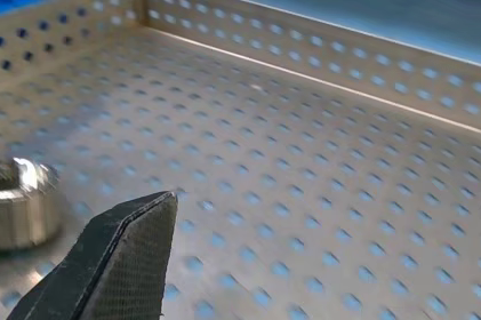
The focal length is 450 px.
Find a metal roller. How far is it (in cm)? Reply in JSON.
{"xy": [5, 198], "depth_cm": 15.4}
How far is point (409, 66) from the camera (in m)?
0.27
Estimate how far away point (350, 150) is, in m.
0.24
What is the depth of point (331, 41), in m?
0.28
